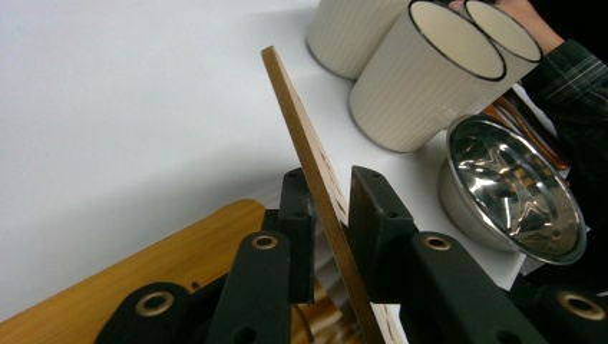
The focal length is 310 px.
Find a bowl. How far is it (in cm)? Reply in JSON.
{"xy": [509, 204], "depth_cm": 28.7}
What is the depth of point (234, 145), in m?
0.221
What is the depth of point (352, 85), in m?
0.311
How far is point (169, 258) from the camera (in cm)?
15.7
